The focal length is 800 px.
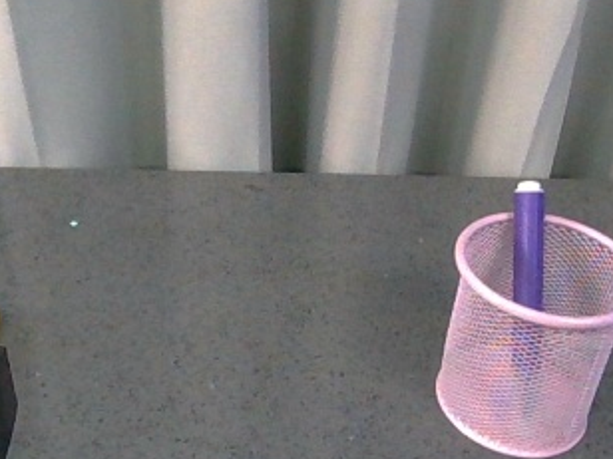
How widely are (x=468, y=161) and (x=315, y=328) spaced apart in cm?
26.9

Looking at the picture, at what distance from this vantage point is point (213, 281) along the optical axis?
0.53 metres

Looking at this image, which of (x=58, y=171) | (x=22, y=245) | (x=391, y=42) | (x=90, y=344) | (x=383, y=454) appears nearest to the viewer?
(x=383, y=454)

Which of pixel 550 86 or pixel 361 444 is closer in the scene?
pixel 361 444

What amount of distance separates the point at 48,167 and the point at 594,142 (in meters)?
0.47

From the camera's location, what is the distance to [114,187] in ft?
2.07

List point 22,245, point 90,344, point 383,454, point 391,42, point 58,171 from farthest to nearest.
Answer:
point 58,171 > point 391,42 > point 22,245 > point 90,344 > point 383,454

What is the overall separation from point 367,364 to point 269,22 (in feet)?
0.93

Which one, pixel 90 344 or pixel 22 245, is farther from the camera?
pixel 22 245

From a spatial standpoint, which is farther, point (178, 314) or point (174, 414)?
point (178, 314)

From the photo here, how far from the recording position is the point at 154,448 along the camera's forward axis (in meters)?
0.41

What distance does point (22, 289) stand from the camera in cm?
50.7

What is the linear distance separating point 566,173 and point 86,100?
42.5 cm

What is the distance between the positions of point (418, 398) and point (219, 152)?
0.937ft

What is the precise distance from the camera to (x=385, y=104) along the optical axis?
2.072 ft

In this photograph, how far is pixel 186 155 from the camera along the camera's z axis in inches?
25.80

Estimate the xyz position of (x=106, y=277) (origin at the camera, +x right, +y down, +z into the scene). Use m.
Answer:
(-0.135, 0.032, 0.526)

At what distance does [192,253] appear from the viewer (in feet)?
1.82

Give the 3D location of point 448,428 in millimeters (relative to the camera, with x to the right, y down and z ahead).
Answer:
(75, 106, 433)

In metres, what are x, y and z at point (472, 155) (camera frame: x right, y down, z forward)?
(0.141, -0.063, 0.689)

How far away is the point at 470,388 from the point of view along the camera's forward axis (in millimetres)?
413

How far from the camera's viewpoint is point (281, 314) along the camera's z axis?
50.3 centimetres

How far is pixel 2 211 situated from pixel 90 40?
0.485 ft
